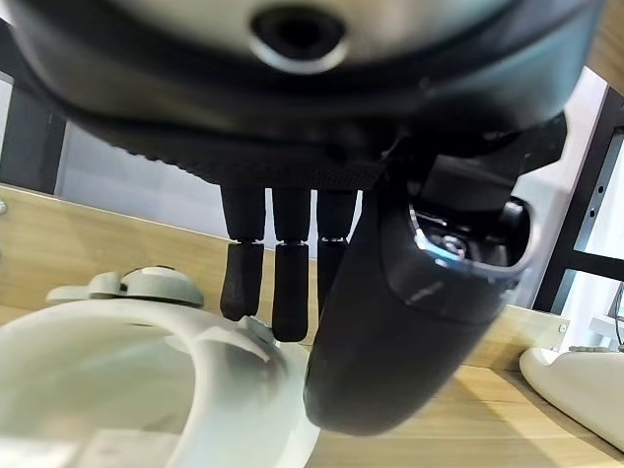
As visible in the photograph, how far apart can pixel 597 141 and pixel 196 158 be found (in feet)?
2.846

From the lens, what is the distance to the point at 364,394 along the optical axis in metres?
0.071

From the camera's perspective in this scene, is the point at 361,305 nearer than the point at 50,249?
Yes

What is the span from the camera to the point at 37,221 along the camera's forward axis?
0.254 metres

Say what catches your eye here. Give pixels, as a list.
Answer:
- slipper (144, 380)

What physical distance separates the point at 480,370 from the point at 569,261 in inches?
15.84

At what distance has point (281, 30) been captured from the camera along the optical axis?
44 millimetres

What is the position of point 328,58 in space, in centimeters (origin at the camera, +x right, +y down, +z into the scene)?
(0.3, -2.7, 4.8)

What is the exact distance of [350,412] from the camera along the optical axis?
76 mm

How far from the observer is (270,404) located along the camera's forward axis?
11.4 cm

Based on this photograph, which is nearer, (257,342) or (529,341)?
(257,342)

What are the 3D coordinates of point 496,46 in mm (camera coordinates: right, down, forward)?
(27, -28, 44)

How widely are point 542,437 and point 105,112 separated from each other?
42.6 cm

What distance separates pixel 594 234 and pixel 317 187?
831mm

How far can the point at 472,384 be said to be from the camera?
0.366m

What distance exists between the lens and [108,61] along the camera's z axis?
49mm

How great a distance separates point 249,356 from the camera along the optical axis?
0.122 m

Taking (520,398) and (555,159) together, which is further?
(520,398)
